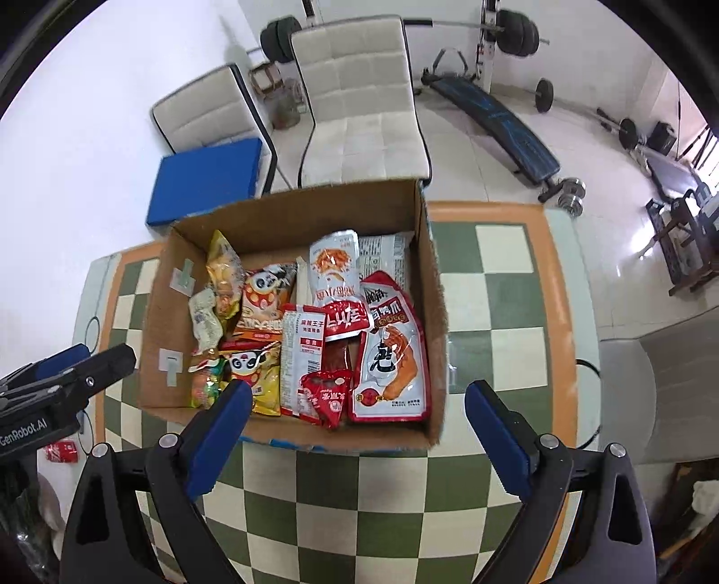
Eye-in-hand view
Measured from the camera, point <519, 332> is 290mm away.
Along the camera's viewing axis, point <249, 497> is 276mm out.
Straight-line distance, point <549, 175> to point <249, 497>: 1606mm.
The vector from point <511, 378> to point <164, 193> has a length of 1079mm.
The 3D distance between point <136, 320> and point <486, 511> comes to 628mm.
From where the picture was taken, point <486, 511> is about 230mm away.
Weighing point <136, 320> against point <549, 175> for camera distance, the nearer is point <136, 320>.
The image puts point <511, 378> at a depth of 276mm.
